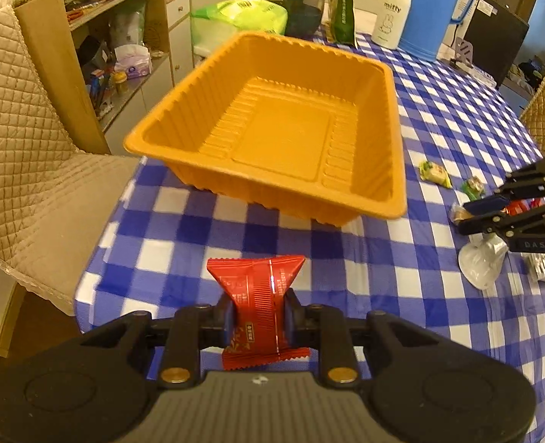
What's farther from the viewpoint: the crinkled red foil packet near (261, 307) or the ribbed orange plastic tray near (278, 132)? In this photo, of the crinkled red foil packet near (261, 307) and the ribbed orange plastic tray near (278, 132), the more distant one is the ribbed orange plastic tray.
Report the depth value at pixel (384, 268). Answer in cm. From the viewpoint of this photo, pixel (384, 268) is 23.1 centimeters away.
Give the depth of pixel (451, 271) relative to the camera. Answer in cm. The estimated depth of pixel (451, 271) from the camera is 23.8 centimeters.
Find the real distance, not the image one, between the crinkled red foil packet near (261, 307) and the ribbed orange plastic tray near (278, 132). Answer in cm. The distance from the crinkled red foil packet near (261, 307) to the ribbed orange plastic tray near (278, 132) is 22.7 centimeters.
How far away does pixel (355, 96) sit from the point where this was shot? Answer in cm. As far as I can tell, pixel (355, 96) is 35.5 centimeters from the camera.
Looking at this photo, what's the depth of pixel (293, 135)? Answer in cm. Pixel (293, 135) lies at roughly 30.9 centimeters from the camera.
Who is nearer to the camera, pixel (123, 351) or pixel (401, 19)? Comparing how far pixel (123, 351) and pixel (401, 19) are from the camera, the nearer is pixel (123, 351).
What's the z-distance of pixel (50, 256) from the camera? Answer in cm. Seen from the camera, pixel (50, 256) lies at a depth of 51.6 centimeters.
